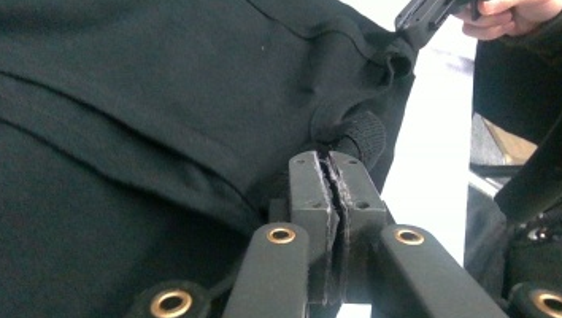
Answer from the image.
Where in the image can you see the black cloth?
<153, 112>
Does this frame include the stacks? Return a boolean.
false
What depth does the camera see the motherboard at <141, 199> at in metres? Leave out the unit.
motherboard not found
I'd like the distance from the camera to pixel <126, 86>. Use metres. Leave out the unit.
0.186
